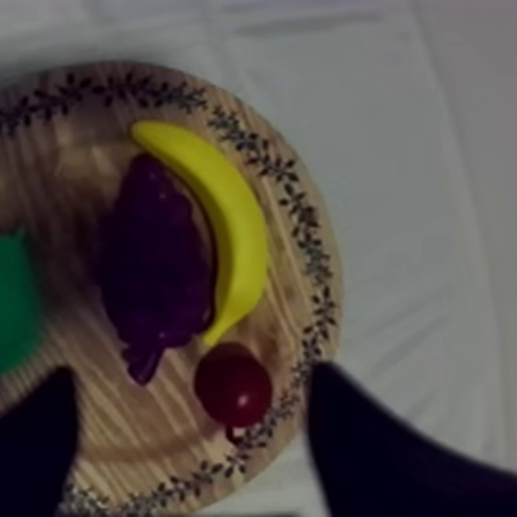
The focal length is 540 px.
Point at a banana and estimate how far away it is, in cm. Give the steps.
Pixel: (226, 220)
Edge pixels: (182, 127), (244, 315)
Size in pixels = √((244 − 182)² + (315 − 127)²) = 198 px
Real size ≈ 12.4 cm
Distance from the camera = focal length × real size / size in pixels = 540 × 12.4 / 198 = 33.8 cm
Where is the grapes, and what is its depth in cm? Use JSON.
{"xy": [154, 261], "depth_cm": 29.2}
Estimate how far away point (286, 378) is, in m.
0.366
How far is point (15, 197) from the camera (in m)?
0.308
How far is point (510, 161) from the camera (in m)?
0.415
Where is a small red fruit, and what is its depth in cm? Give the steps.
Pixel: (233, 387)
Edge pixels: (212, 355), (256, 421)
Size in pixels = √((256 − 212)² + (421 − 355)²) = 79 px
Real size ≈ 5.1 cm
Distance from the camera = focal length × real size / size in pixels = 540 × 5.1 / 79 = 34.9 cm
